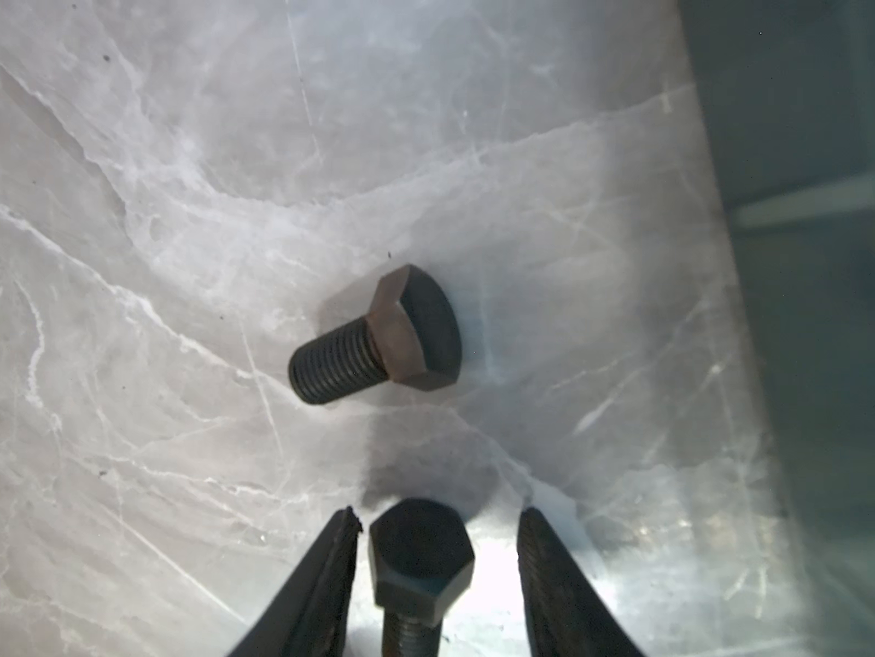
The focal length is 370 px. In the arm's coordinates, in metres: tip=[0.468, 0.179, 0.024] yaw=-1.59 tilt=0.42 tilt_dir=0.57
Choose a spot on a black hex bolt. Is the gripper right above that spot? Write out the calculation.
Black hex bolt: at (423, 557)
Going straight down, the gripper lands at: (432, 530)
Error right in the picture ≈ 0.000 m
Error up in the picture ≈ 0.000 m
Picture right, in the arm's axes = (cos(yaw), sin(yaw)) = (cos(-1.59), sin(-1.59)) = (-0.019, -1.000)
Picture up, in the arm's axes = (-sin(yaw), cos(yaw)) = (1.000, -0.019)
Move = error right × picture right + error up × picture up = 0.000 × (-0.019, -1.000) + 0.000 × (1.000, -0.019) = (0.000, 0.000) m
Target = tip + move = (0.468, 0.179) + (0.000, 0.000) = (0.468, 0.179) m
Distance to move = √(0.000² + 0.000²) = 0.000 m
Lined up (within 0.02 m)? 0.000 < 0.02, so yes
